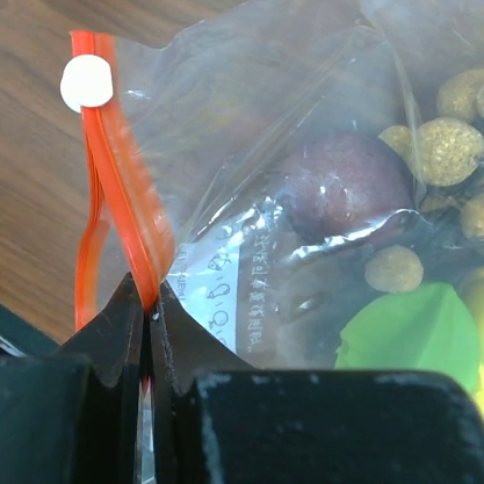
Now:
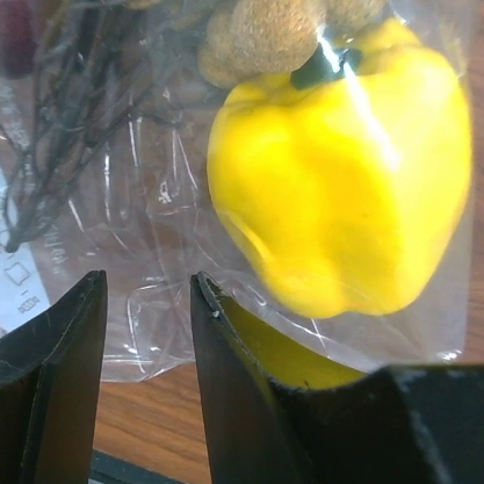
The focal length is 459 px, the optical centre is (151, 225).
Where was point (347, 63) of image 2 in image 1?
out of view
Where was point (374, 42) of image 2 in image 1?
out of view
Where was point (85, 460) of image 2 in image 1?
on the gripper
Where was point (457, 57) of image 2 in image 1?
out of view
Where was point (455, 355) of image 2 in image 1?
out of view
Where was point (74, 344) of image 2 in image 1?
on the gripper
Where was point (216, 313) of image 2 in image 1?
on the gripper
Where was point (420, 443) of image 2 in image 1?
on the gripper
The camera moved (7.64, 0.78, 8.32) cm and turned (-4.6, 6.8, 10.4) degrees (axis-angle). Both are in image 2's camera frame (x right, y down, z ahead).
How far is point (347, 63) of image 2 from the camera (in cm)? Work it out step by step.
Match in image 1: out of view, so can't triangulate
Estimated depth ≈ 11.2 cm
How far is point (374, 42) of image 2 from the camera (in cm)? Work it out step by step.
Match in image 1: out of view, so can't triangulate
Estimated depth ≈ 11.3 cm
